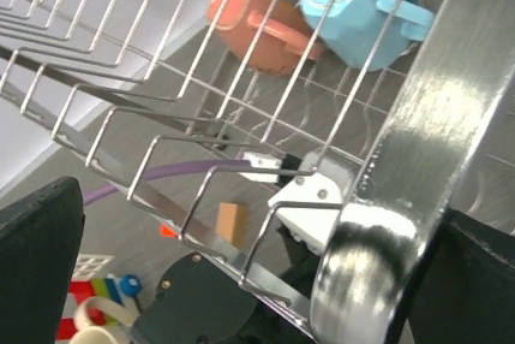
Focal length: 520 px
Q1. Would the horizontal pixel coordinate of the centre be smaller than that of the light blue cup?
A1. yes

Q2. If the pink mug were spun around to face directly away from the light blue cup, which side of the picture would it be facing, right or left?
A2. left

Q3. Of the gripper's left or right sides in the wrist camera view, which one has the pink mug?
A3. right

